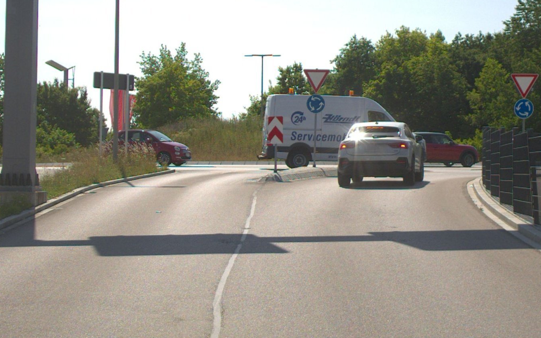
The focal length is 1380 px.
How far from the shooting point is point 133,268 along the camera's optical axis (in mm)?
15088

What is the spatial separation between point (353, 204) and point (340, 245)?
25.6ft

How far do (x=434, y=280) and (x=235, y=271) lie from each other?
87.4 inches

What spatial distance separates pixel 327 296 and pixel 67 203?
586 inches

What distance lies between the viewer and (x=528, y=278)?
44.9 feet

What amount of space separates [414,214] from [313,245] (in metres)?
5.68

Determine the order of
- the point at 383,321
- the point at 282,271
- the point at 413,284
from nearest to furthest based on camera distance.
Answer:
1. the point at 383,321
2. the point at 413,284
3. the point at 282,271

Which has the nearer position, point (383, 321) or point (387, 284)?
point (383, 321)

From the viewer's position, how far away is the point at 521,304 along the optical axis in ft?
38.6

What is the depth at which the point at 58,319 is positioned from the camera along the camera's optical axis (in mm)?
11215

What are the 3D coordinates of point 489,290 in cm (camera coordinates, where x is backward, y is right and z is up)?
(-1275, 203, -112)

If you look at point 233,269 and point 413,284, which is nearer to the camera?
point 413,284

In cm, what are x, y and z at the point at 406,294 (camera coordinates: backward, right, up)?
(-1260, 124, -114)

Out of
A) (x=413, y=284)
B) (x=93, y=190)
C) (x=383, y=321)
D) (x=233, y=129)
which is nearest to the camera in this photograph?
(x=383, y=321)

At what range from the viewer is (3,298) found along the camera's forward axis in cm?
1268

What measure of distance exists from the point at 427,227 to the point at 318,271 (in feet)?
19.0

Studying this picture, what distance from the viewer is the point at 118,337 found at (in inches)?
406

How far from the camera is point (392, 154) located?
32.3 meters

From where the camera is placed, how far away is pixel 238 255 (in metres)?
16.3

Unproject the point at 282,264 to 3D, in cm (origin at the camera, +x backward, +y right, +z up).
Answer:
(-1515, 13, -105)

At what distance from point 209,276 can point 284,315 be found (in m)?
2.91

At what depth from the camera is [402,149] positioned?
32282 mm

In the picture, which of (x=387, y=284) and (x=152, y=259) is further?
(x=152, y=259)
